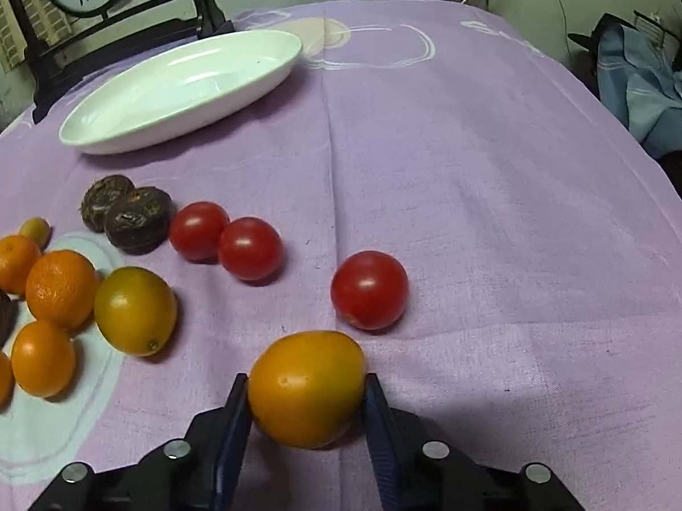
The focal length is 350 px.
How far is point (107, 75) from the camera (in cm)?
43.4
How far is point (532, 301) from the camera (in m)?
0.128
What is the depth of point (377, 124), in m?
0.218
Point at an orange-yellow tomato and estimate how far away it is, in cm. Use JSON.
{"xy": [306, 397], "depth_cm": 10.0}
